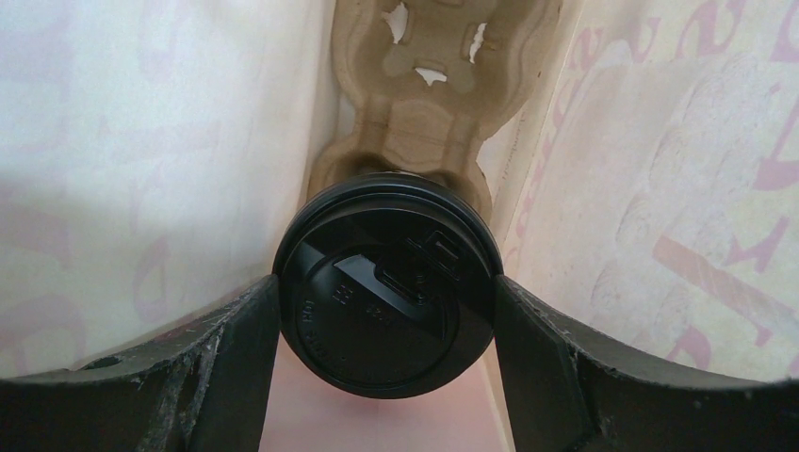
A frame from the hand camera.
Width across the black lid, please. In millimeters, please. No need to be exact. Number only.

74

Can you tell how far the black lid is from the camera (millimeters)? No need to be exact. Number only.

132

